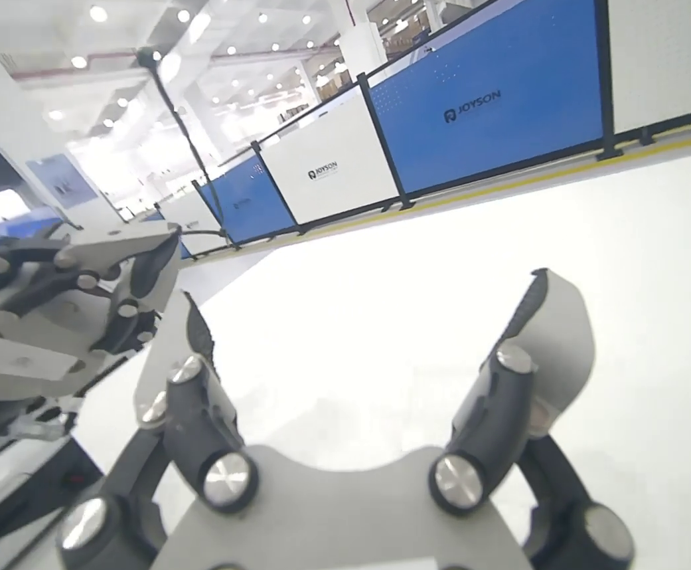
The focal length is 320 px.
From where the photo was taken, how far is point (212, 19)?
565.0 cm

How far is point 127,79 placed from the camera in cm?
567.8

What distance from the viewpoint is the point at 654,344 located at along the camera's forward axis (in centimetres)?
19.8

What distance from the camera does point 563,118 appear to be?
1792 mm

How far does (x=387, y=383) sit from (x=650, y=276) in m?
0.24

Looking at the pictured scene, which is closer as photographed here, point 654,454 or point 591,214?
point 654,454

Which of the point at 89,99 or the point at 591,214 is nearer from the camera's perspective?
the point at 591,214

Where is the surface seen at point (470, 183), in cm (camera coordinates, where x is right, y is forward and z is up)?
(99.2, 227.3, 79.9)

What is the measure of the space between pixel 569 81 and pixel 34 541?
3.48 meters

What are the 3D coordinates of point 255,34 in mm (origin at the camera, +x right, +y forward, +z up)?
(-1888, 6253, 5376)

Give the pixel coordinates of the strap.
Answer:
(173, 115)

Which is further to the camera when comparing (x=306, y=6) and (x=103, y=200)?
(x=306, y=6)

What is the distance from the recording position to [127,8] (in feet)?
16.44

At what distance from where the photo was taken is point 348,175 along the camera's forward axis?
263.5 cm

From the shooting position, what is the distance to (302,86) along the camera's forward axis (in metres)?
7.04

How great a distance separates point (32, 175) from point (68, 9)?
10.190 feet

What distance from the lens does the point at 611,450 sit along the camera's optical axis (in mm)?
163

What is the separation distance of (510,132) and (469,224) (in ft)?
6.50
